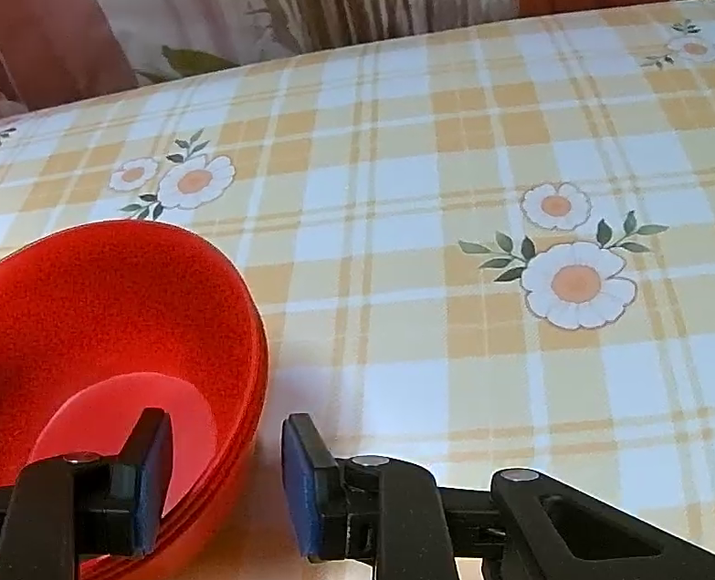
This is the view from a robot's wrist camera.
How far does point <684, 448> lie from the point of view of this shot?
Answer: 18 cm
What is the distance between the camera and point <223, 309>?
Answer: 18 cm
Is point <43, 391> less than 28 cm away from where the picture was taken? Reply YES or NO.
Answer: YES
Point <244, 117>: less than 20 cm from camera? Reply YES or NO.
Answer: NO
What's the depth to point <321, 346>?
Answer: 23 cm
